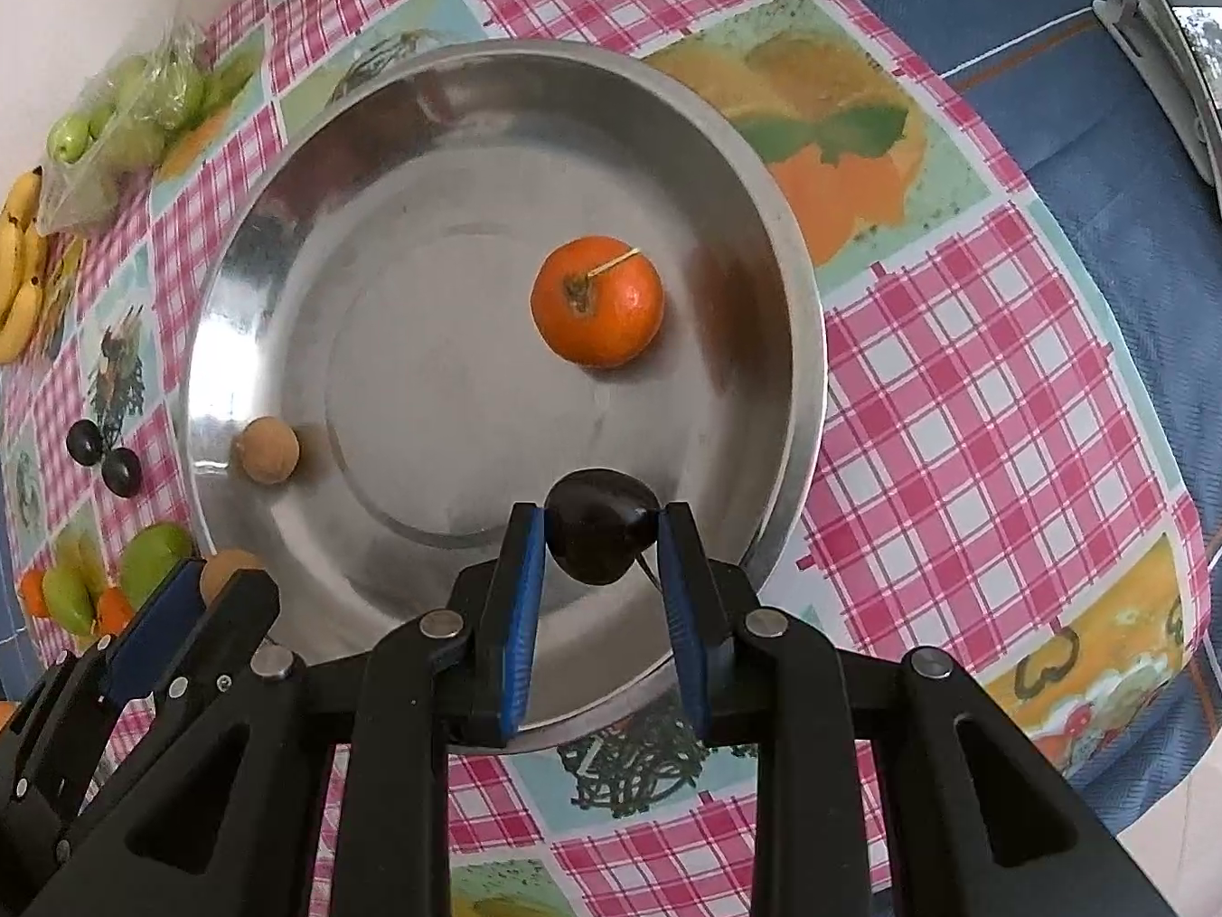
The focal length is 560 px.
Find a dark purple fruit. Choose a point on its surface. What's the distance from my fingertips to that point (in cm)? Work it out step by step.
Where the fingertips would meet: at (598, 529), depth ≈ 12.9 cm
Dark purple fruit: at (598, 513), depth ≈ 12.3 cm
Forward = object depth − fingertip depth = 12.3 − 12.9 = -0.6 cm
Right of the fingertips ≈ 0.0 cm
Down from the fingertips ≈ -0.6 cm
Total distance = √(forward² + right² + down²) = √((-0.6)² + 0.0² + (-0.6)²) = 0.8 cm
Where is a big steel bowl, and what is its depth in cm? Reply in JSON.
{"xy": [368, 313], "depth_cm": 20.2}
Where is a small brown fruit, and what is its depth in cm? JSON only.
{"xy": [222, 566], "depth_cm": 13.9}
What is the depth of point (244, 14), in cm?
29.8
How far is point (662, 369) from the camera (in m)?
0.17
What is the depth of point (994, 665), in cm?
12.0
